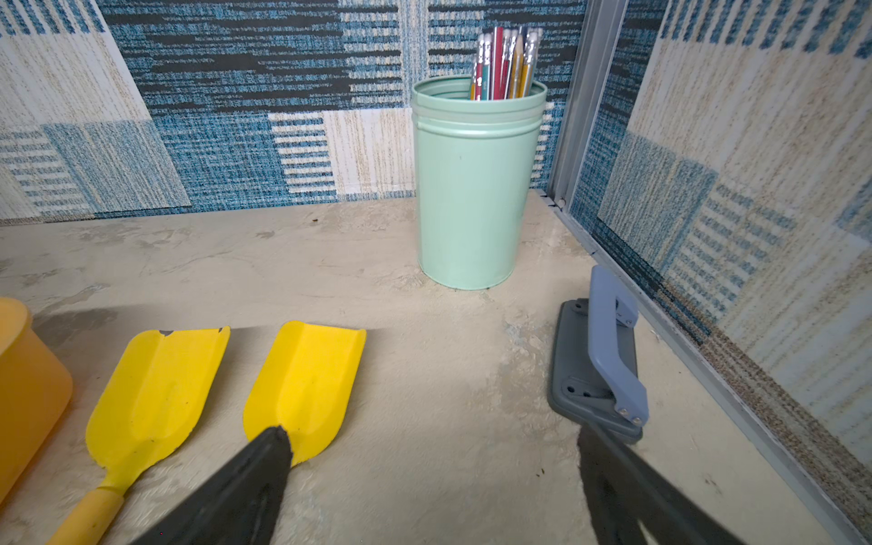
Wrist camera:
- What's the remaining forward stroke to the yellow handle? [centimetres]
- 3.1 centimetres
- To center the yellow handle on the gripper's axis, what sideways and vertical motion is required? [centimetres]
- left by 17.5 centimetres / down by 9.2 centimetres
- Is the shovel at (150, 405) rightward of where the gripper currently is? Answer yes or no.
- no
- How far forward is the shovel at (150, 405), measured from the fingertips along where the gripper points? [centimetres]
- 8.8 centimetres
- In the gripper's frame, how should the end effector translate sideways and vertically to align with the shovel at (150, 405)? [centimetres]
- left by 19.7 centimetres / down by 8.7 centimetres
